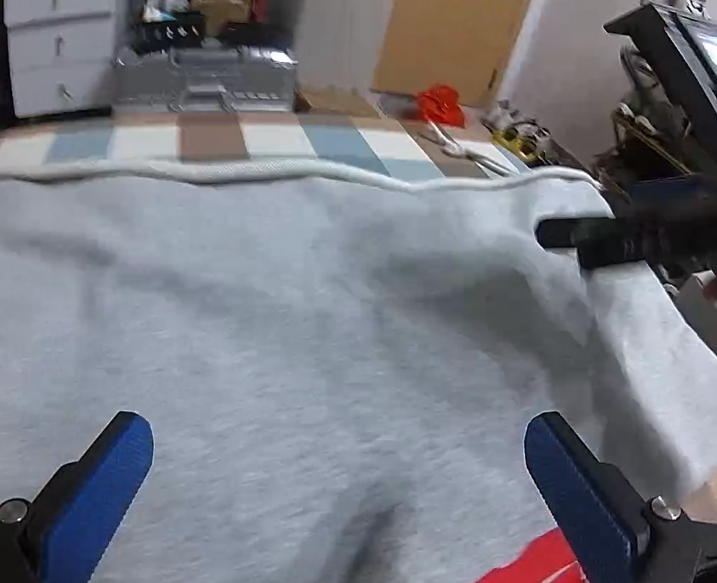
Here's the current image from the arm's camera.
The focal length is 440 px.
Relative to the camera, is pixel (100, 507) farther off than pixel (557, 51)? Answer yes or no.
No.
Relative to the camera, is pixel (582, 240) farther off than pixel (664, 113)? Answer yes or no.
No.
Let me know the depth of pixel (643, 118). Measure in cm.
113.5
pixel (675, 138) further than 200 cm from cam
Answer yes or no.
No.
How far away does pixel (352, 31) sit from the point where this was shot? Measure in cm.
120.5
